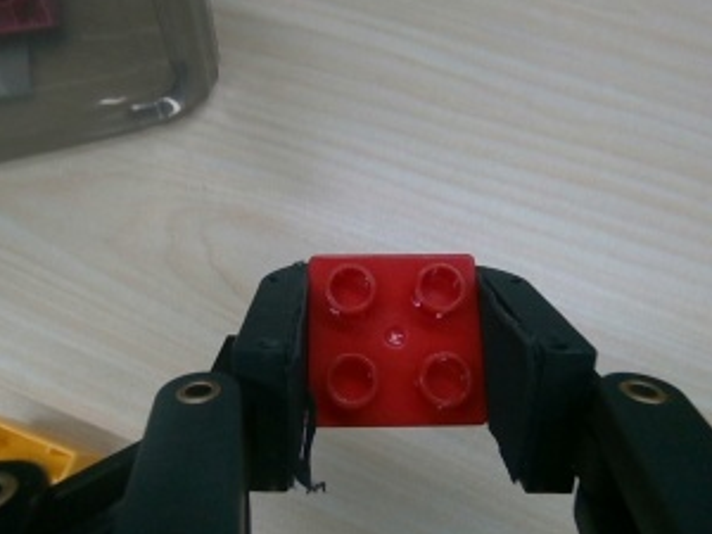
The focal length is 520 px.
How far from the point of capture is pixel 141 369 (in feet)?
0.531

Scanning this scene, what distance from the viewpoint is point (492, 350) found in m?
0.087

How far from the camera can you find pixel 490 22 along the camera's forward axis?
0.747ft

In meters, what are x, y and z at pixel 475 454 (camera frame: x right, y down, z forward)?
(0.036, 0.057, 0.155)

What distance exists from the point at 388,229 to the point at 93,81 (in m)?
0.132

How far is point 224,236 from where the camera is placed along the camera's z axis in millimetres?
181

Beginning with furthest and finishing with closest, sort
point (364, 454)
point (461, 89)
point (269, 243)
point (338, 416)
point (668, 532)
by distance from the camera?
1. point (461, 89)
2. point (269, 243)
3. point (364, 454)
4. point (338, 416)
5. point (668, 532)

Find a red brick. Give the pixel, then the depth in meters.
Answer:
(395, 340), 0.093 meters

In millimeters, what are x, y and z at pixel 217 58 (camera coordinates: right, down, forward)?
(-53, -80, 197)

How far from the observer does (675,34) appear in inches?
9.01

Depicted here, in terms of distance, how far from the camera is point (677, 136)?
20.6 centimetres

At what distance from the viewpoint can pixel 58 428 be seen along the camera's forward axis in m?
0.153

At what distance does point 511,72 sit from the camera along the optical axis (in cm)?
21.7

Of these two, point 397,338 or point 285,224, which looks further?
point 285,224

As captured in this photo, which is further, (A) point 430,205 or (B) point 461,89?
(B) point 461,89

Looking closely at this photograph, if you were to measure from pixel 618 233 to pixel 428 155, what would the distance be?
74mm

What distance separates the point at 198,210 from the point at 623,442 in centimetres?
15.8
